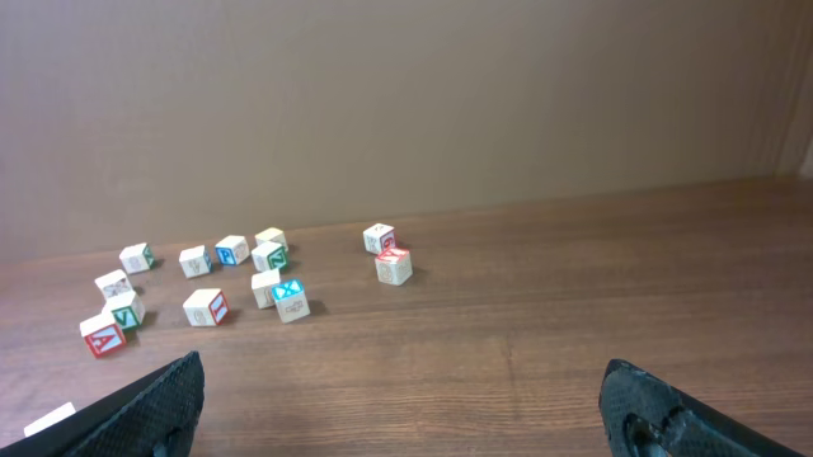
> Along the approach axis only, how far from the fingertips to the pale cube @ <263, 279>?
Approx. 322 millimeters.
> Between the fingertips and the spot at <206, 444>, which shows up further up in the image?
The fingertips.
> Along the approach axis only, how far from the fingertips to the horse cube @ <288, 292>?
Approx. 287 millimeters.
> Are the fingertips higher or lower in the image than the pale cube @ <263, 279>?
Lower.
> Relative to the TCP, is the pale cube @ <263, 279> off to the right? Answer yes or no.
No.
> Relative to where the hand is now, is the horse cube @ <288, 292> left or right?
Left.
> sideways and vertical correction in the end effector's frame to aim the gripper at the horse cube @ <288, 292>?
119 millimeters left, 167 millimeters down.
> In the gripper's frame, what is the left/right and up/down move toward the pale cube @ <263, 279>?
158 millimeters left, 174 millimeters down.
